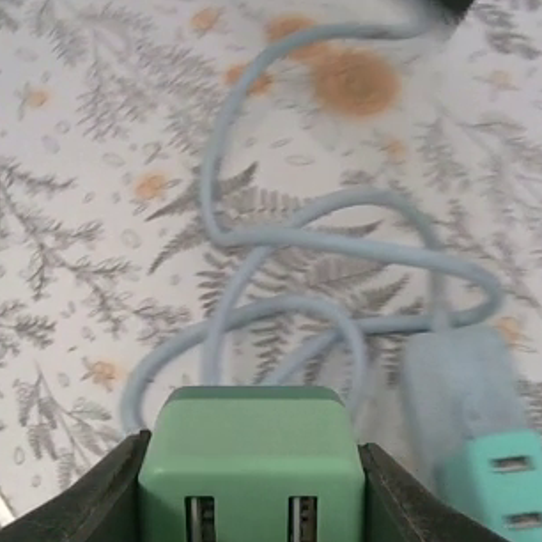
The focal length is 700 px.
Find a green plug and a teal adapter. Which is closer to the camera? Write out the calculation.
Green plug: at (252, 535), depth ≈ 12.5 cm
Teal adapter: at (509, 487), depth ≈ 22.0 cm
Comparison: 12.5 < 22.0
Closer to the camera: green plug
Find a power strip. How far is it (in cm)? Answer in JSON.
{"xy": [459, 387], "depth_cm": 28.0}
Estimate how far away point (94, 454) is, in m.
0.291
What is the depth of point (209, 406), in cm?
14.5
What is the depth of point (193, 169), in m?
0.341
